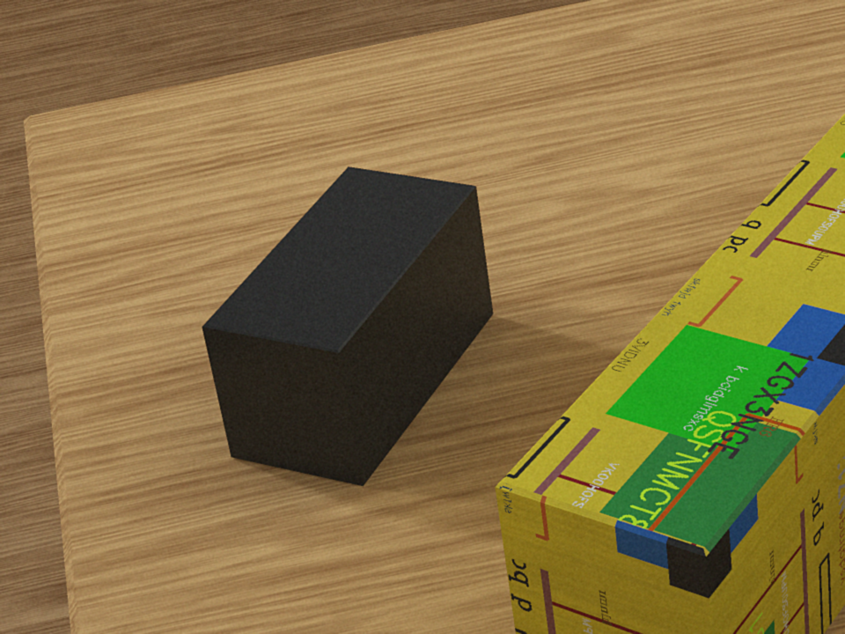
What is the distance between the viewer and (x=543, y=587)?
0.363m

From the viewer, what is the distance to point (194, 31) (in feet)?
8.932

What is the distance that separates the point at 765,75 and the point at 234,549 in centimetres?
20.0

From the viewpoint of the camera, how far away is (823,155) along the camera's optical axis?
424 mm

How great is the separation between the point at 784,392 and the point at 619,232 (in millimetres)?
138

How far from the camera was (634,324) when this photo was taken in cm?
47.0

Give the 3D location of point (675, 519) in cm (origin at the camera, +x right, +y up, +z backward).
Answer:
(3.9, -3.1, -34.3)

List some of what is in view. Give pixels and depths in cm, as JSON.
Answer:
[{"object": "block", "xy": [350, 324], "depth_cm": 42.5}]

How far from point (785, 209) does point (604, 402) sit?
64 mm

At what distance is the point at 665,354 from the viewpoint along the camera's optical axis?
0.378 metres

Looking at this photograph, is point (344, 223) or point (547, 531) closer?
point (547, 531)

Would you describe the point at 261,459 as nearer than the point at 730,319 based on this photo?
No

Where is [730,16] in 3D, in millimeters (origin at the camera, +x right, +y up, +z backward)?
(79, 77, -577)

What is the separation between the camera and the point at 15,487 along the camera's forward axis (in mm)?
2019

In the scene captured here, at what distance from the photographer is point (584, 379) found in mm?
457

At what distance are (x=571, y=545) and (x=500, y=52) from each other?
246 mm

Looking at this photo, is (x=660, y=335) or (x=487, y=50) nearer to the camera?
(x=660, y=335)

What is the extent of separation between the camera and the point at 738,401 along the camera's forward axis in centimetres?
36.5
